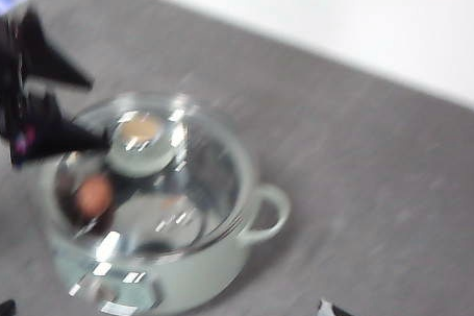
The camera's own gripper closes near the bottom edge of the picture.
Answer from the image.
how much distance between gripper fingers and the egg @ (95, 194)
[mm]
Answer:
421
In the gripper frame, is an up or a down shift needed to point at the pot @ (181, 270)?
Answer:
down
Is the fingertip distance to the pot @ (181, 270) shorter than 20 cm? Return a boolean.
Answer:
false
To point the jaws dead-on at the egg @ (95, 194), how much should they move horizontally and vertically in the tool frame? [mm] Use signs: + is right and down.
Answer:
[-84, 94]
